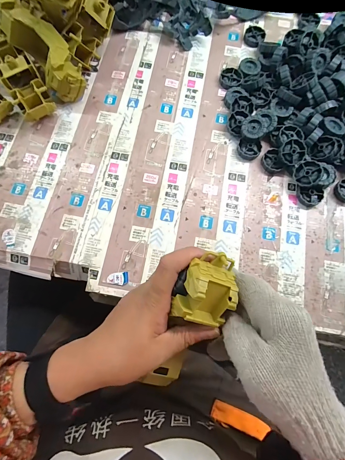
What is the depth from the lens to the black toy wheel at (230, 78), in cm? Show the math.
Edges: (219, 78), (242, 78)
True span across the view ≈ 4.2 cm
Apparent span = 242 - 219 = 23 px
Focal length ≈ 260 px
Depth = focal length × true span / apparent span = 260 × 4.2 / 23 = 47.5 cm
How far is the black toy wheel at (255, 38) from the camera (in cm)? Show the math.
Edges: (243, 36), (265, 36)
True span across the view ≈ 4.1 cm
Apparent span = 265 - 243 = 22 px
Depth = focal length × true span / apparent span = 260 × 4.1 / 22 = 48.5 cm
